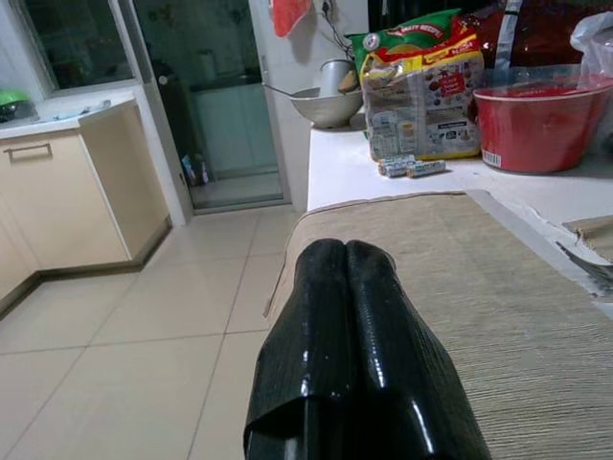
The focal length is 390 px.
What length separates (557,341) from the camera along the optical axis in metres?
0.211

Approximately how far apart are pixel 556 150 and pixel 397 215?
0.194 metres

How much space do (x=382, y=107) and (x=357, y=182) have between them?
10.8 cm

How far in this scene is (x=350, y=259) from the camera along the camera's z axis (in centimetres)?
9.0

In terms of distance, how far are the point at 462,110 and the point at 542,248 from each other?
0.244 meters

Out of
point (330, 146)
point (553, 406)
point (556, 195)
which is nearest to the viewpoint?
point (553, 406)

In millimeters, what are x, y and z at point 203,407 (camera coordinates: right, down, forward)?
(-299, 494, 1072)

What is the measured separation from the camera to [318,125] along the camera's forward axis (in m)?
0.764

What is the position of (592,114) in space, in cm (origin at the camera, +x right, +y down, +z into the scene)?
(28.9, -11.9, 39.3)

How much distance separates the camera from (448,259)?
0.299 m

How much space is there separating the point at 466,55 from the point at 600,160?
0.641ft

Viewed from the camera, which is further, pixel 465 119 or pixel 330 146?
pixel 330 146

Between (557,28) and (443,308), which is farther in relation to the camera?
(557,28)

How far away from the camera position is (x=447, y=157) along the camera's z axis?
51.0 cm

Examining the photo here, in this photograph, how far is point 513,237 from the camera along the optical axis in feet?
1.037

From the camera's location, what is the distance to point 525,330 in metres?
0.222

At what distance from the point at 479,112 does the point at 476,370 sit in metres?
0.346

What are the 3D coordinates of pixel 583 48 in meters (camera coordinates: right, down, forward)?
(0.293, -0.196, 0.412)

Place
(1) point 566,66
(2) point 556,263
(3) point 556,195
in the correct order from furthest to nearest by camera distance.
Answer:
(1) point 566,66
(3) point 556,195
(2) point 556,263

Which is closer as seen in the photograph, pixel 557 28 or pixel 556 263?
pixel 556 263

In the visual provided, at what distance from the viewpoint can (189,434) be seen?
1.003 metres

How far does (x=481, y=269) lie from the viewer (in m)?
0.281

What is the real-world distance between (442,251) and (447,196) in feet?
0.369
